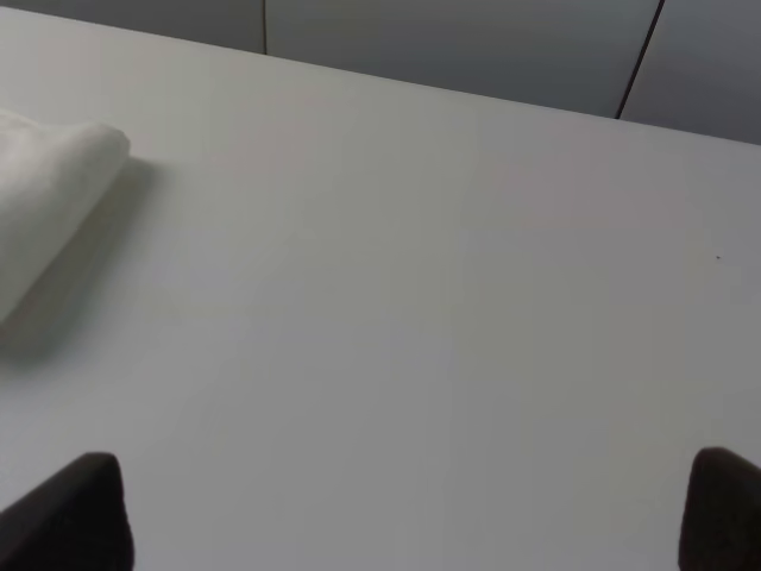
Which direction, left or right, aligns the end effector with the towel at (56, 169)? left
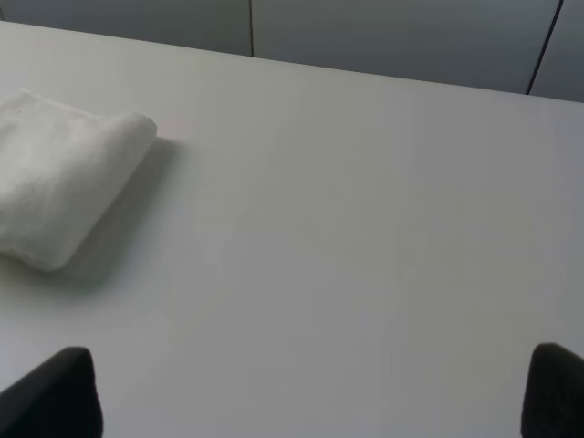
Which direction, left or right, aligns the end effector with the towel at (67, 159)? left
